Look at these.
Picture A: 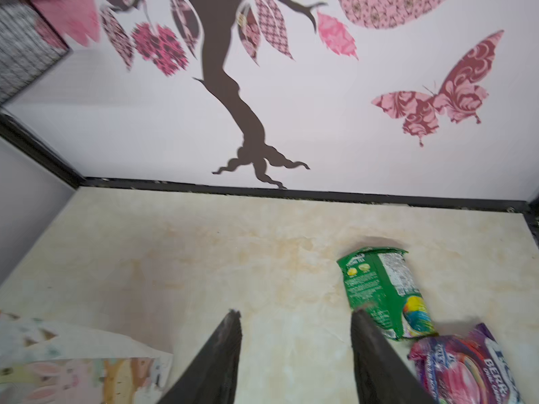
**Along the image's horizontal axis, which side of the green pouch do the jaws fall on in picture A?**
left

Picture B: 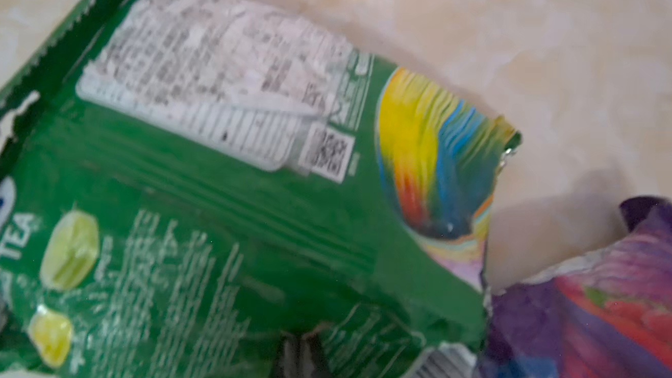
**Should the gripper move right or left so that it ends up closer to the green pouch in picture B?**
left

